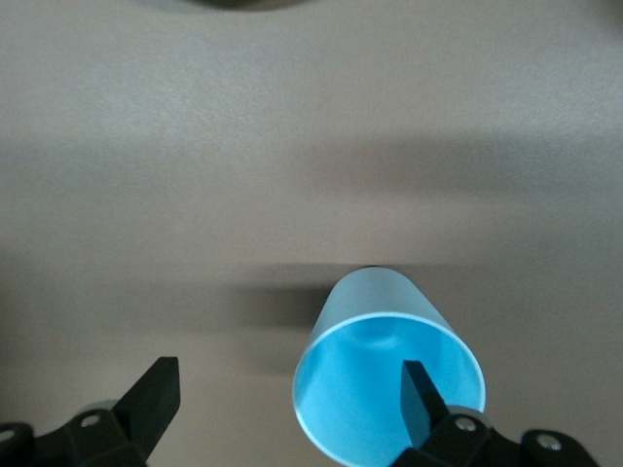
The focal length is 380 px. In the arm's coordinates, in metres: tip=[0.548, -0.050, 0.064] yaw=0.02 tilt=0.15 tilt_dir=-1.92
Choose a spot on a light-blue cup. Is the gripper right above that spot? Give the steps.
Light-blue cup: at (357, 409)
Where the gripper would land: (290, 380)
Gap right in the picture ≈ 0.029 m
Gap up in the picture ≈ -0.026 m
Picture right, in the arm's axes = (cos(yaw), sin(yaw)) = (cos(0.02), sin(0.02)) = (1.000, 0.020)
Picture up, in the arm's axes = (-sin(yaw), cos(yaw)) = (-0.020, 1.000)
Move = gap right × picture right + gap up × picture up = 0.029 × (1.000, 0.020) + (-0.026) × (-0.020, 1.000) = (0.030, -0.025) m
Goal = tip + move = (0.548, -0.050) + (0.030, -0.025) = (0.578, -0.075) m
Length of the move = √(0.030² + (-0.025)²) = 0.039 m
Lined up (within 0.02 m)? 0.039 ≥ 0.02, so no
